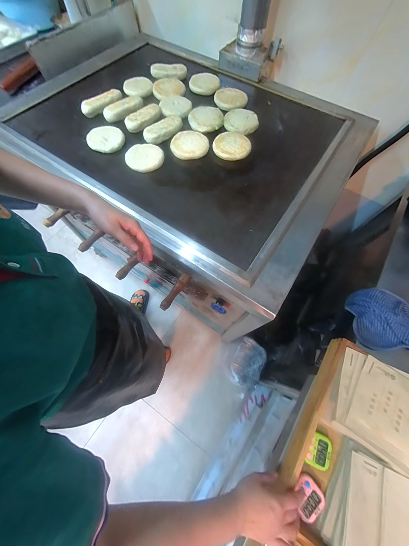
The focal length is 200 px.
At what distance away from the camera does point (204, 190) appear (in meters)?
0.60

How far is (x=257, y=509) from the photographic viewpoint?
0.34 meters

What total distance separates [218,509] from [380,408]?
0.41 metres

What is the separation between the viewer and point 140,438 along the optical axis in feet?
3.71

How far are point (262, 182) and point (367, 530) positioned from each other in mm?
827

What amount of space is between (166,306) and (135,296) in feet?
2.46

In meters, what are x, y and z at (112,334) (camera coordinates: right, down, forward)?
(-0.207, 0.139, 0.445)

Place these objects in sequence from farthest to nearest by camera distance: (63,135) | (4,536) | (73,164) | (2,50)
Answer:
1. (2,50)
2. (63,135)
3. (73,164)
4. (4,536)

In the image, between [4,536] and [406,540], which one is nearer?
[4,536]

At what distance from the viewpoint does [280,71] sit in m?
0.91

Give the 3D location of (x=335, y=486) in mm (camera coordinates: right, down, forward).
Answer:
(289, 472, 440)

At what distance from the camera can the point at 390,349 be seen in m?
0.55

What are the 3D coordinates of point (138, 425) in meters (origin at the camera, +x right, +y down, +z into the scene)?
(-0.380, 0.876, 1.145)

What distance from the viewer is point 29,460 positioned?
0.15m

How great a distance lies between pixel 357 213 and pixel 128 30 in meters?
1.66

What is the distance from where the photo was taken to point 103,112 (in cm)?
70.3

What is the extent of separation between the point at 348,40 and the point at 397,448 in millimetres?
1259

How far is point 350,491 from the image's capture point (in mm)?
410

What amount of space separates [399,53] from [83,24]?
1371 mm

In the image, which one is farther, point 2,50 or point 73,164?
point 2,50

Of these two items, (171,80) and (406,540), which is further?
(171,80)

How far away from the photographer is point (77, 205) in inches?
14.71

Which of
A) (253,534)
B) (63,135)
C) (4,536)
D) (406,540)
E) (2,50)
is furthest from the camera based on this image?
(2,50)
